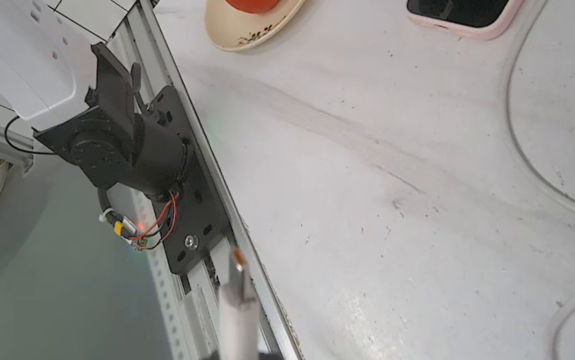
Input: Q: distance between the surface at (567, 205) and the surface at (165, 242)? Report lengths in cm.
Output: 31.4 cm.
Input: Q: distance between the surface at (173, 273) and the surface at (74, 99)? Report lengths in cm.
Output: 17.8 cm.
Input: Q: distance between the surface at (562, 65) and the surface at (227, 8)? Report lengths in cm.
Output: 32.4 cm.
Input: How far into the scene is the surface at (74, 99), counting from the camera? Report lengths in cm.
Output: 31.9 cm.
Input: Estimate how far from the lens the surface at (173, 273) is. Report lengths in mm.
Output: 428 mm.
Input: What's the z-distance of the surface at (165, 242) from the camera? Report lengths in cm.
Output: 43.4 cm.
